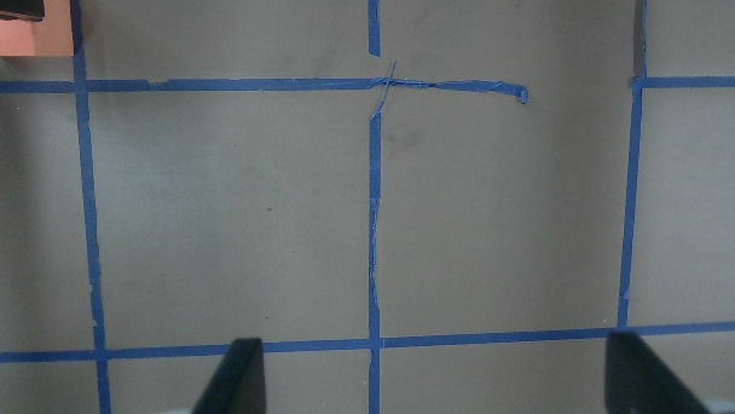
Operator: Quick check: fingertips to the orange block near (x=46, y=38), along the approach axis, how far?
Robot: about 26.8cm
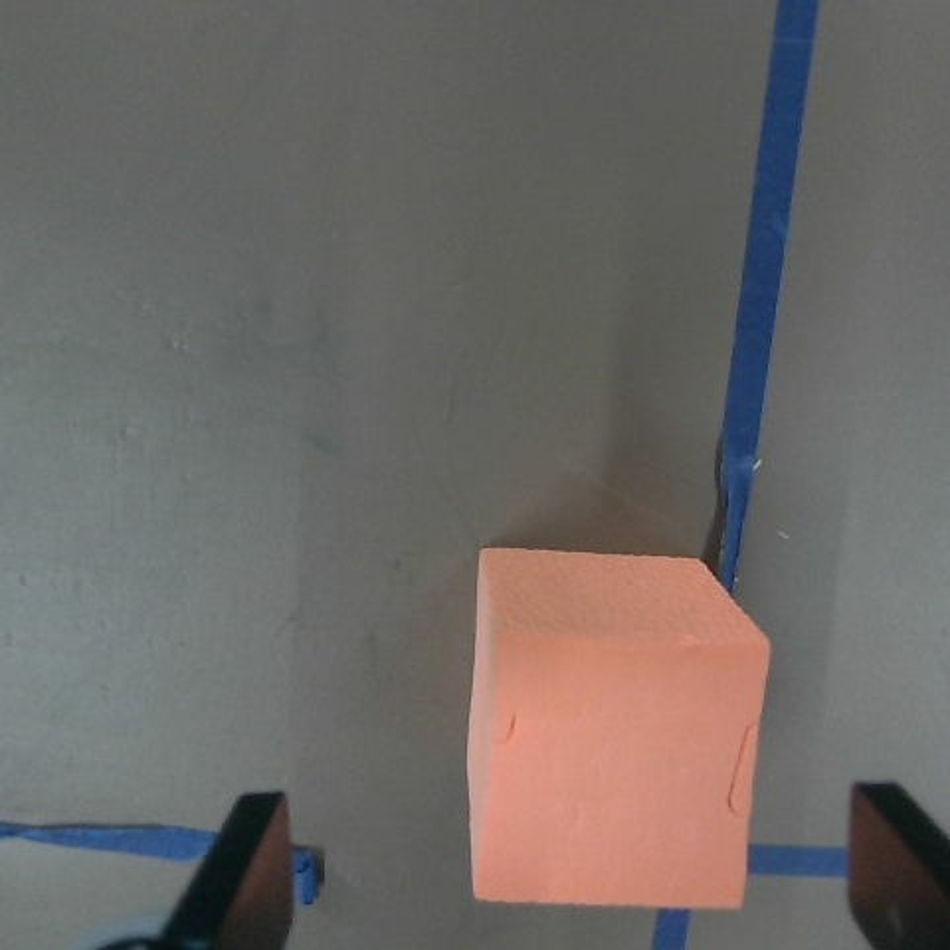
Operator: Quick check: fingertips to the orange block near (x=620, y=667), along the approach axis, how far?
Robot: about 3.2cm
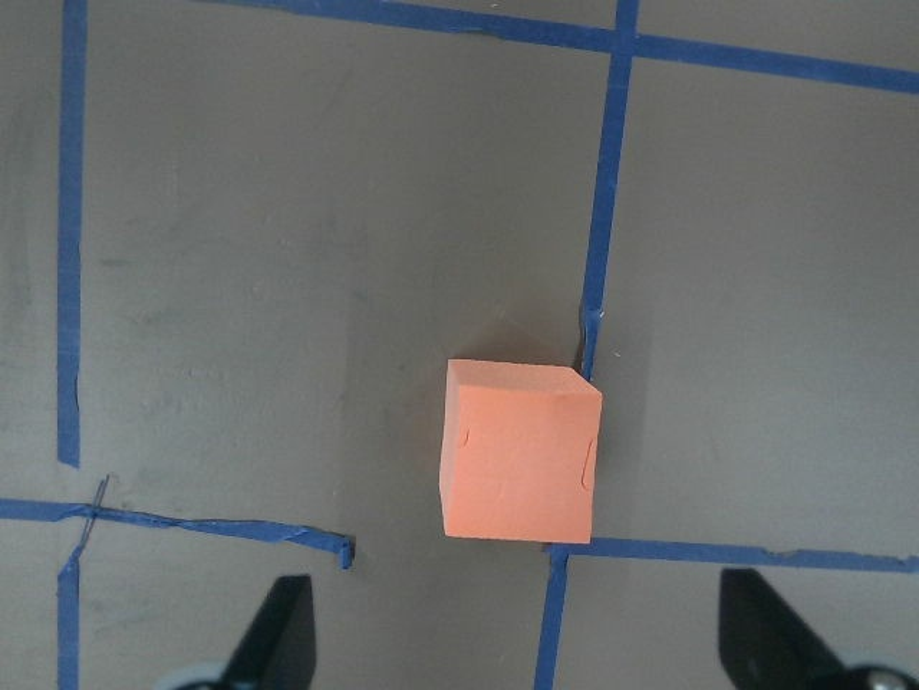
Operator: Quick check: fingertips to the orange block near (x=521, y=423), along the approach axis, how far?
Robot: about 10.5cm
